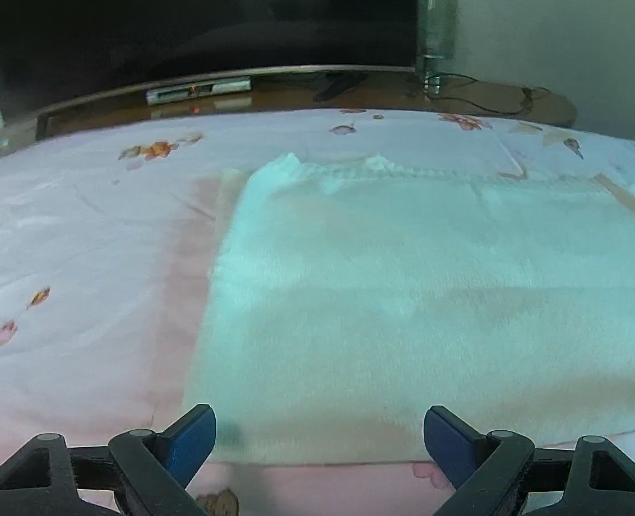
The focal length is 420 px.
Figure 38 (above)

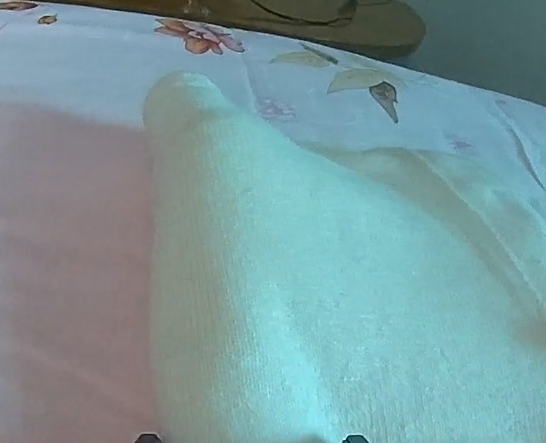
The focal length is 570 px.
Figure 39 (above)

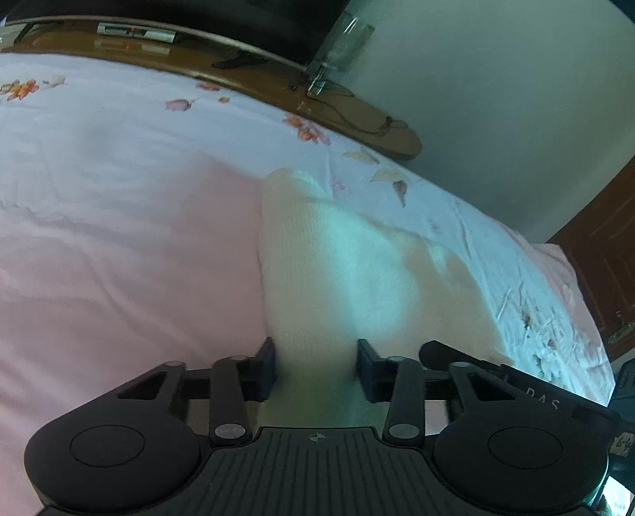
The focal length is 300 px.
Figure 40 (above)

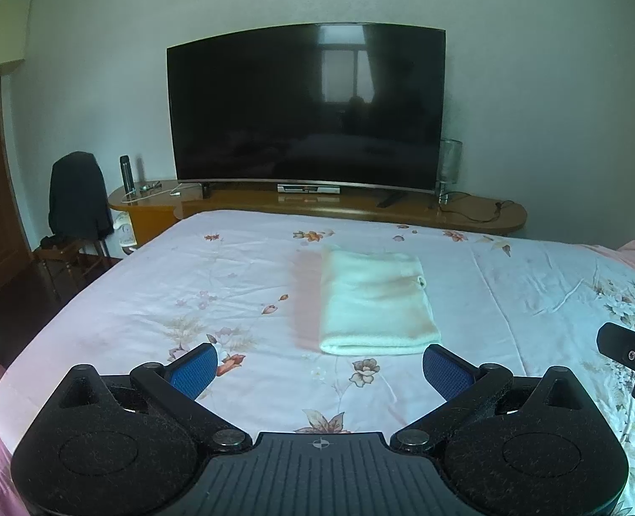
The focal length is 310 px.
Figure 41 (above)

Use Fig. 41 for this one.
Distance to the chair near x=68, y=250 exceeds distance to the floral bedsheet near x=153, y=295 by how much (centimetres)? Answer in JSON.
{"answer_cm": 118.4}
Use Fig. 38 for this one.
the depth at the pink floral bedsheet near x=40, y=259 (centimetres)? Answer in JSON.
{"answer_cm": 28.8}
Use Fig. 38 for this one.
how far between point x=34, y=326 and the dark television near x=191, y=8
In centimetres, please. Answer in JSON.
{"answer_cm": 91.3}
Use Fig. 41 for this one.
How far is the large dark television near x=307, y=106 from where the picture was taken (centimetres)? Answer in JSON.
{"answer_cm": 117.6}
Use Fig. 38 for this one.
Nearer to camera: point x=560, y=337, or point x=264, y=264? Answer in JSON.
{"answer": "point x=560, y=337"}
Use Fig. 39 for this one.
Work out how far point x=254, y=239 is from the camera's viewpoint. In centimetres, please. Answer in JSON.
{"answer_cm": 19.4}
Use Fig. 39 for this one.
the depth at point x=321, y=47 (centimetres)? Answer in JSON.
{"answer_cm": 49.5}
